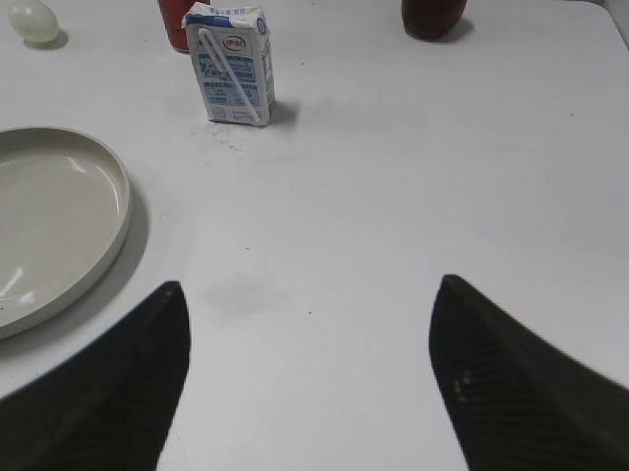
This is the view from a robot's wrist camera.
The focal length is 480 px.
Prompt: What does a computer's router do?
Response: Forwards data between networks

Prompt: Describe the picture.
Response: A white tabletop holds a pale plate on the left, a small blue and white carton, and a few other items along the far edge, with two dark gripper fingers in the foreground.

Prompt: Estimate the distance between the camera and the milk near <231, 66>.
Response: Somewhere near 0.417m.

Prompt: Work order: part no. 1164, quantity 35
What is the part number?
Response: 1164

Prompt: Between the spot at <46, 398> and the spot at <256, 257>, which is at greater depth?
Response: Probably the spot at <256, 257>.

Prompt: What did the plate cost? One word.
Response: Unknown

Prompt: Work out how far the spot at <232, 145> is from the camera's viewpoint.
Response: Estimated at 0.478m.

